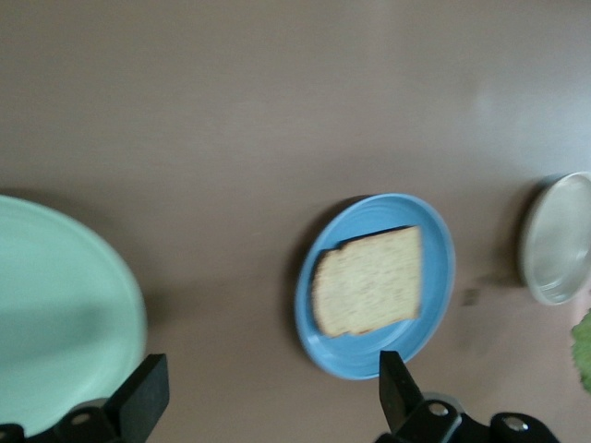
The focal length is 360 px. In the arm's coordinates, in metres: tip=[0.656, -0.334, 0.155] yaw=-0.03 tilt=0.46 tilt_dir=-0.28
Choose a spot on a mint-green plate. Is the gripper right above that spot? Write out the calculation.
Mint-green plate: pixel (72, 313)
Spot straight below the gripper: (205, 266)
Error right in the picture ≈ -0.100 m
Error up in the picture ≈ -0.019 m
Picture right, in the arm's axes = (cos(yaw), sin(yaw)) = (cos(-0.03), sin(-0.03)) = (1.000, -0.030)
Picture up, in the arm's axes = (-sin(yaw), cos(yaw)) = (0.030, 1.000)
Move = error right × picture right + error up × picture up = -0.100 × (1.000, -0.030) + (-0.019) × (0.030, 1.000) = (-0.101, -0.016) m
Goal = tip + move = (0.656, -0.334) + (-0.101, -0.016) = (0.555, -0.350) m
Length of the move = √((-0.101)² + (-0.016)²) = 0.102 m
Lined up (within 0.02 m)? 0.102 ≥ 0.02, so no
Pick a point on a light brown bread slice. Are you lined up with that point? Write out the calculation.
Light brown bread slice: pixel (366, 283)
Spot straight below the gripper: (205, 266)
Error right in the picture ≈ 0.158 m
Error up in the picture ≈ -0.040 m
Picture right, in the arm's axes = (cos(yaw), sin(yaw)) = (cos(-0.03), sin(-0.03)) = (1.000, -0.030)
Picture up, in the arm's axes = (-sin(yaw), cos(yaw)) = (0.030, 1.000)
Move = error right × picture right + error up × picture up = 0.158 × (1.000, -0.030) + (-0.040) × (0.030, 1.000) = (0.157, -0.045) m
Goal = tip + move = (0.656, -0.334) + (0.157, -0.045) = (0.813, -0.379) m
Length of the move = √(0.157² + (-0.045)²) = 0.163 m
Lined up (within 0.02 m)? 0.163 ≥ 0.02, so no
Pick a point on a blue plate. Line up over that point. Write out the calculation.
Blue plate: pixel (347, 355)
Spot straight below the gripper: (205, 266)
Error right in the picture ≈ 0.141 m
Error up in the picture ≈ -0.120 m
Picture right, in the arm's axes = (cos(yaw), sin(yaw)) = (cos(-0.03), sin(-0.03)) = (1.000, -0.030)
Picture up, in the arm's axes = (-sin(yaw), cos(yaw)) = (0.030, 1.000)
Move = error right × picture right + error up × picture up = 0.141 × (1.000, -0.030) + (-0.120) × (0.030, 1.000) = (0.137, -0.124) m
Goal = tip + move = (0.656, -0.334) + (0.137, -0.124) = (0.793, -0.458) m
Length of the move = √(0.137² + (-0.124)²) = 0.185 m
Lined up already (within 0.02 m)? 0.185 ≥ 0.02, so no
